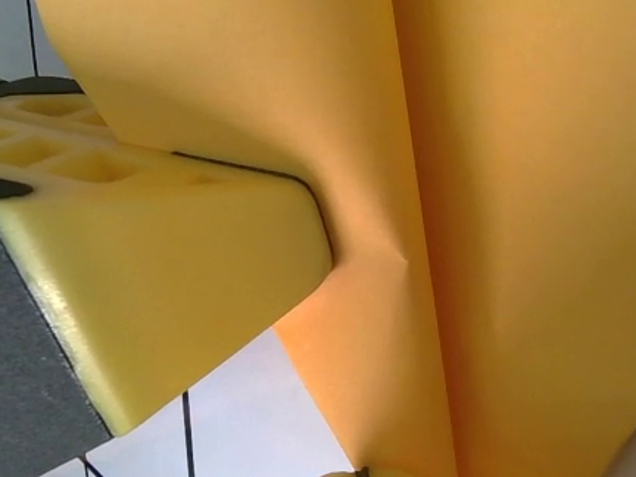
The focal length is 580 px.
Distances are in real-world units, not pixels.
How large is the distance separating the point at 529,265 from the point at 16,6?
234mm

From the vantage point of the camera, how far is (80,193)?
0.072 meters

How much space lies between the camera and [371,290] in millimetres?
84

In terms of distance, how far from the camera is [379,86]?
0.250 ft

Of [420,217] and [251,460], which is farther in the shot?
[251,460]

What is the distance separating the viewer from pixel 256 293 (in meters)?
0.080

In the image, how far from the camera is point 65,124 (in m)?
0.097

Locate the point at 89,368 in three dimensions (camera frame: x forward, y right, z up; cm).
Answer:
(7.6, -3.0, -1.7)

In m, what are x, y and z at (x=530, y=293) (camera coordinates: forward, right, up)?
(0.079, 0.029, -0.008)

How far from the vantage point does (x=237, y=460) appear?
152 millimetres

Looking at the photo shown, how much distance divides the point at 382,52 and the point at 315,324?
0.041 meters

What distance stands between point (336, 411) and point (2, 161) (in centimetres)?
6.2

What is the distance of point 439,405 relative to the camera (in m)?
0.089

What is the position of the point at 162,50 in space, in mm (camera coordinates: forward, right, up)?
(80, -20, 25)

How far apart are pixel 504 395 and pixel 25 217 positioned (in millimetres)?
68

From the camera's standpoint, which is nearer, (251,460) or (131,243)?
(131,243)

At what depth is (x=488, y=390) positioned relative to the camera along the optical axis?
85 mm

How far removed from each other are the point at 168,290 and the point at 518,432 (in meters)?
0.055

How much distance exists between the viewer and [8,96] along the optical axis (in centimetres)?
11.1

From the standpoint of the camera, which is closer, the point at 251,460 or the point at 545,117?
the point at 545,117
